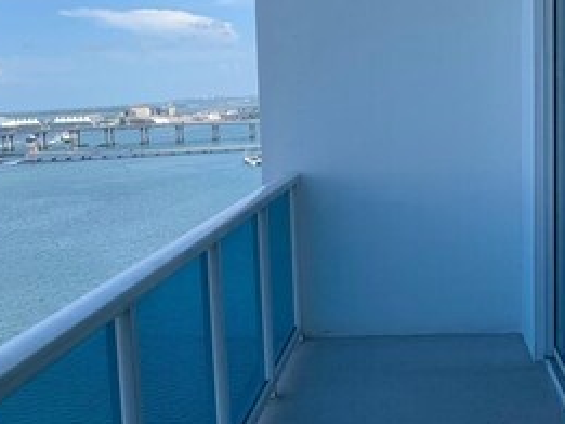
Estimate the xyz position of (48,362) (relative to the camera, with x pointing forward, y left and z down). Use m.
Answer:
(1.92, 0.44, 0.29)

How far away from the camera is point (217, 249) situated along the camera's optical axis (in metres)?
3.75

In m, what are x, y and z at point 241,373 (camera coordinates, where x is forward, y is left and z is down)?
(4.16, 0.17, 0.65)

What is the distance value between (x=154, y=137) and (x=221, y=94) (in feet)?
3.71

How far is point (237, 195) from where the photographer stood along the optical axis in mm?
5349

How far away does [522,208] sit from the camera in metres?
5.88

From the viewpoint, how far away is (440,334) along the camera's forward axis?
6.11 meters

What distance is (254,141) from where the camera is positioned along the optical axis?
6.83 metres

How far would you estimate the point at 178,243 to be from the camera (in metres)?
3.20

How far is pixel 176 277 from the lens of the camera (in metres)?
3.12

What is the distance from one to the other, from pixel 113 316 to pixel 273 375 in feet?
8.42

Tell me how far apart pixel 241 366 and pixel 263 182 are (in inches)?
78.7

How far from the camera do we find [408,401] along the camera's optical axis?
482 centimetres

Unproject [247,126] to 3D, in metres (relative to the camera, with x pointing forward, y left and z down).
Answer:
(7.10, 0.24, -0.57)

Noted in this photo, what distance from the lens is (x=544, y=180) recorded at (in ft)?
17.1
